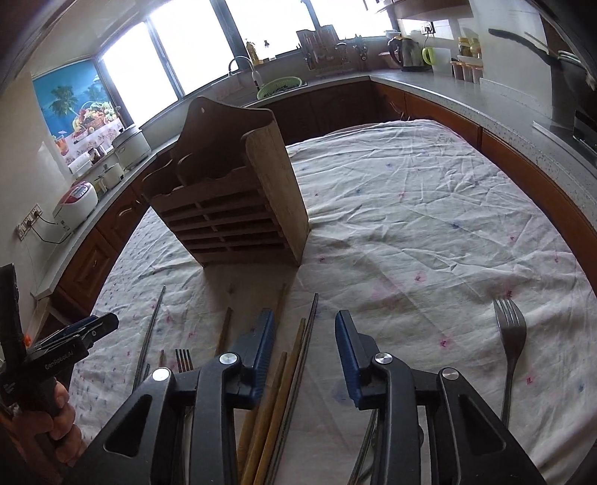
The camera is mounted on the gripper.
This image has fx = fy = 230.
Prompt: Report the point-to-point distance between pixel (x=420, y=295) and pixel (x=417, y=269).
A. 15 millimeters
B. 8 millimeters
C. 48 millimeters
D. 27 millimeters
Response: D

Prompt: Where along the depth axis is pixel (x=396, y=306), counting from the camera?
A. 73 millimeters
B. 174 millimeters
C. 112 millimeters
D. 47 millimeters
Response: B

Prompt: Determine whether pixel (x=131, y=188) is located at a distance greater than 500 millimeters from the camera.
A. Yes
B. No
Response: A

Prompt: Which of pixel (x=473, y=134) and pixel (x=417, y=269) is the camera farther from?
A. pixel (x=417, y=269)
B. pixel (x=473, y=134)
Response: B

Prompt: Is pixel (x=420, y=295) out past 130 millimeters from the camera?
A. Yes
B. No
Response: A

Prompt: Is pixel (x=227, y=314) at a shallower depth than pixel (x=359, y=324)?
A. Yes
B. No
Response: B

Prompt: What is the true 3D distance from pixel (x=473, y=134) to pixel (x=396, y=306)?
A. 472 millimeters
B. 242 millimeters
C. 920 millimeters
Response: A

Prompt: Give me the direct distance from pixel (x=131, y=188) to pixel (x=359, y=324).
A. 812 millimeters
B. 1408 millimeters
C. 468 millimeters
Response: B

